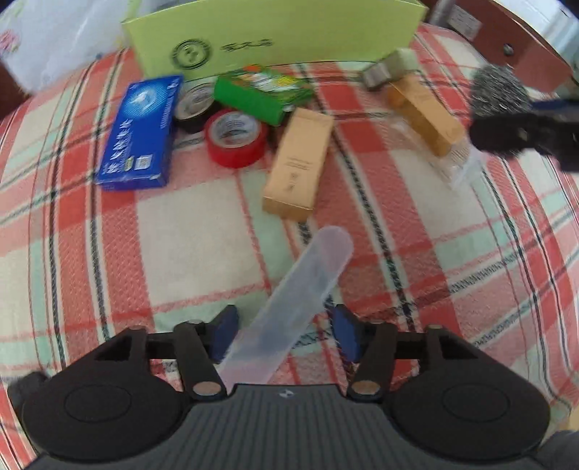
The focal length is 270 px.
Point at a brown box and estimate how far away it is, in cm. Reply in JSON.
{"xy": [290, 189], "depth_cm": 16.0}
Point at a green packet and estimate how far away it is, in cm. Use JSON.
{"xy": [256, 90], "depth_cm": 16.7}
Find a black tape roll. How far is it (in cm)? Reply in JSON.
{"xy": [195, 106], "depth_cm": 18.3}
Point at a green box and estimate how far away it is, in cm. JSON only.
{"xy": [202, 38], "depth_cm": 16.9}
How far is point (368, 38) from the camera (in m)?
0.204
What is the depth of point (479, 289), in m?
0.176
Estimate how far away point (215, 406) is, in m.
0.052
